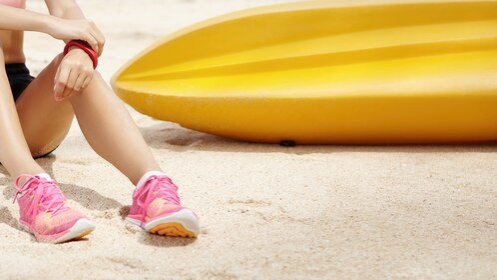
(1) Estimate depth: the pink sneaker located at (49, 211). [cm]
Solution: 245.1 cm
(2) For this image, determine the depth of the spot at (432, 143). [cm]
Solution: 325.9 cm
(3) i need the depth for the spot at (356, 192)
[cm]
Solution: 279.6 cm
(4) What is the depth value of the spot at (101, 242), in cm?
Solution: 243.1 cm
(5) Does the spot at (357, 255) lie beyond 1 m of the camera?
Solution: yes
